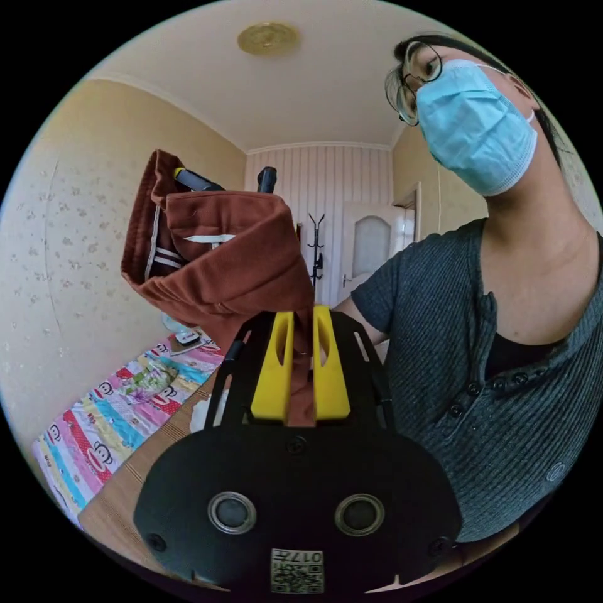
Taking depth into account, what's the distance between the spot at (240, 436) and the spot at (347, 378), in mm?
Estimated: 51 millimetres.

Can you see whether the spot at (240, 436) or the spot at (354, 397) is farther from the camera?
It would be the spot at (354, 397).

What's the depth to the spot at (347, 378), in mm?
Close to 75 millimetres.

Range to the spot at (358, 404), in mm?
Estimated at 65 millimetres.

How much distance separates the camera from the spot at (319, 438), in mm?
48 millimetres.

